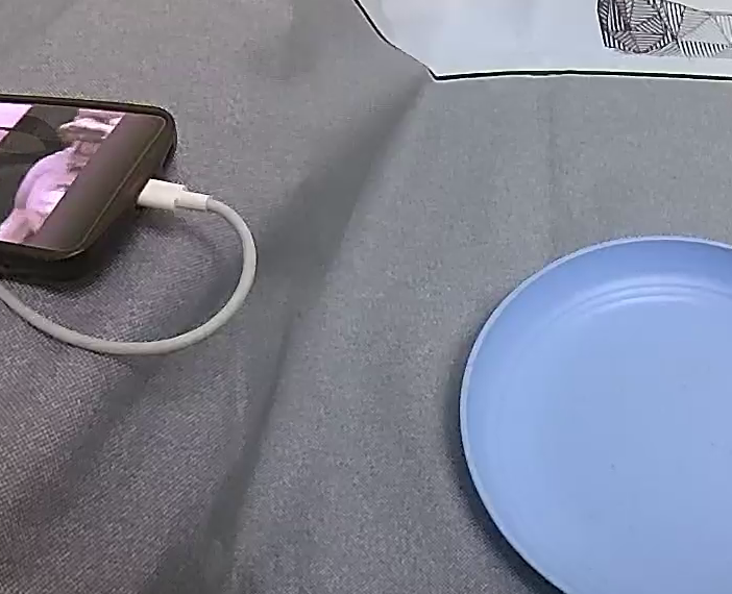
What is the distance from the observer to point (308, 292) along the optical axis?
369 mm

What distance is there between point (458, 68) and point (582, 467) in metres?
0.320

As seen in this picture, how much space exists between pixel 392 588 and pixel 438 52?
0.384 metres

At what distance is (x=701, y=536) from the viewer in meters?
0.278

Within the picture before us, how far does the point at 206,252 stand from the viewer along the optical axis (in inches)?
10.02

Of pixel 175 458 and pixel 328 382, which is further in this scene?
pixel 328 382

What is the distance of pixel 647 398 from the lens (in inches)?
12.79

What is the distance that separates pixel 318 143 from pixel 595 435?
18.0 cm

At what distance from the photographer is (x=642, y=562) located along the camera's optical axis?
0.904 ft

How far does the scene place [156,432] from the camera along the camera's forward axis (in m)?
0.242

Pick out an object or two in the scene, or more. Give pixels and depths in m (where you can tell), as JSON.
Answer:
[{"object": "grey cloth", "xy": [27, 472], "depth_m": 0.191}, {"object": "white cable", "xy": [249, 260]}, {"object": "blue plate", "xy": [689, 436], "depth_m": 0.310}]

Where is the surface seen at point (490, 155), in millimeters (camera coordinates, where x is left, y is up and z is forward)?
(-73, 86, 457)

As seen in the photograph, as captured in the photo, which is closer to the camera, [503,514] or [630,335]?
[503,514]

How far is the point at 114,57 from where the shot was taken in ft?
0.999

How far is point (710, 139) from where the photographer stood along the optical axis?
446 mm

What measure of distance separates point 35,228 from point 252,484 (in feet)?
0.478

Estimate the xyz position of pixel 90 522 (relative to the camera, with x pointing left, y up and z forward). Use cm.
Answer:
(8.0, -6.1, 20.4)
